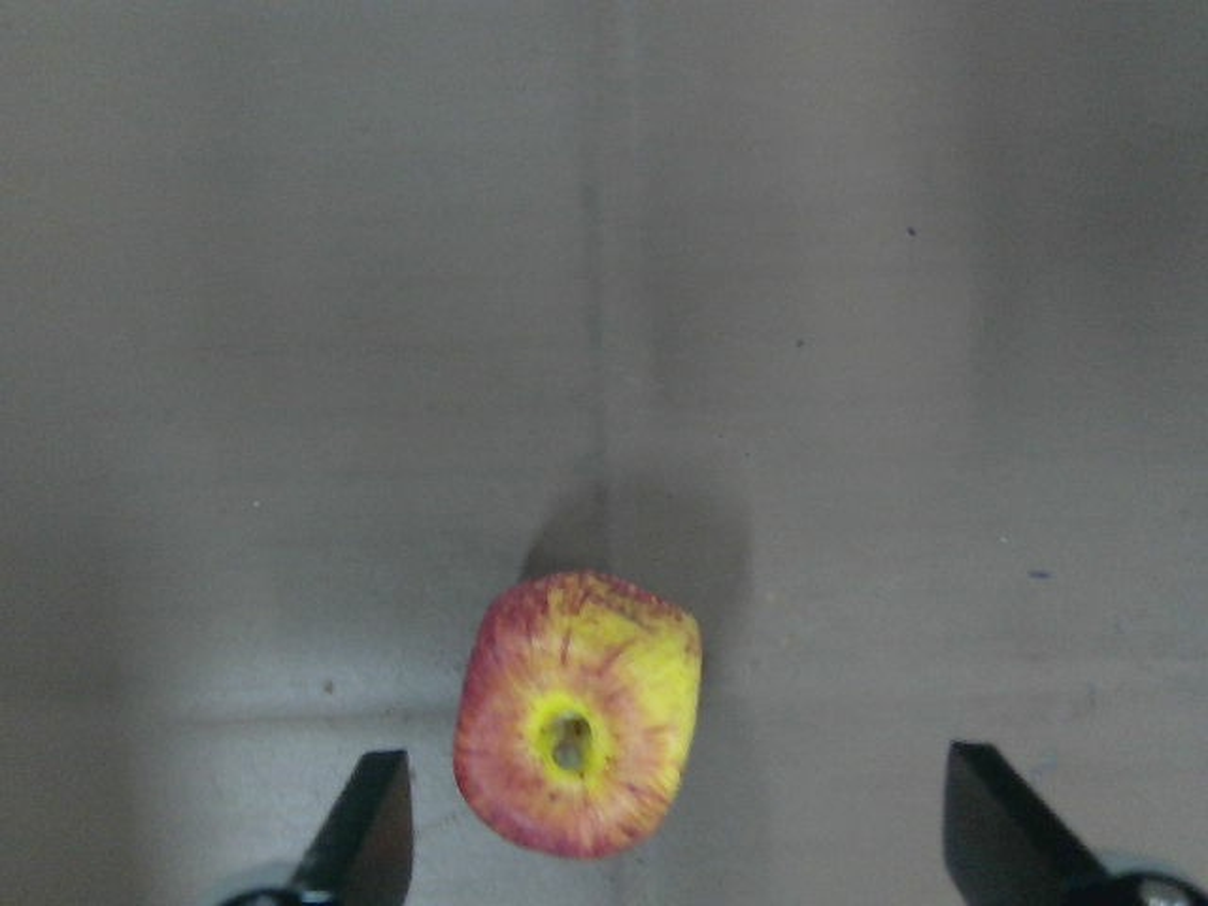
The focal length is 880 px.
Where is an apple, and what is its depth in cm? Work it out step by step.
Pixel: (576, 718)
Edges: (543, 849), (611, 577)
Size in pixels = sqrt((611 - 543)**2 + (849 - 577)**2) = 280 px
Physical size ~ 6.8 cm
Depth = focal length * physical size / size in pixels = 880 * 6.8 / 280 = 21.4 cm
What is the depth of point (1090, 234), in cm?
26.2
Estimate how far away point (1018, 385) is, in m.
0.26
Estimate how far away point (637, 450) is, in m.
0.27
